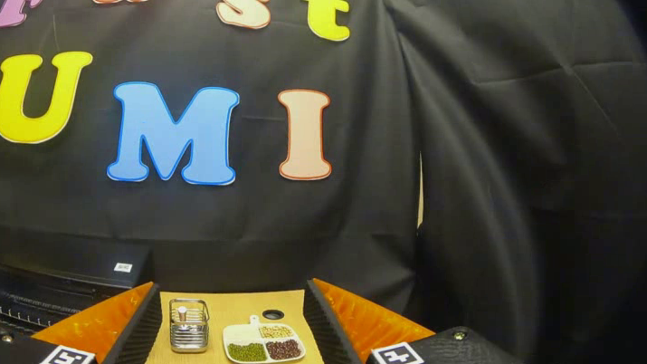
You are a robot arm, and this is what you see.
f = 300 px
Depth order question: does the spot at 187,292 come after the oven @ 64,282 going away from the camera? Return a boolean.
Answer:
True
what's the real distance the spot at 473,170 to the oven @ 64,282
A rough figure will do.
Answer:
974 mm.
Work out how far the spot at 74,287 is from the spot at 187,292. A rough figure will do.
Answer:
406 mm.
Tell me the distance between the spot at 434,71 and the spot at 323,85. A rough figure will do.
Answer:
396 mm.
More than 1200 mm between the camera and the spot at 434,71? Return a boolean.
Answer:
False
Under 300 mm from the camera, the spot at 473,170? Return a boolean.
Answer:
False
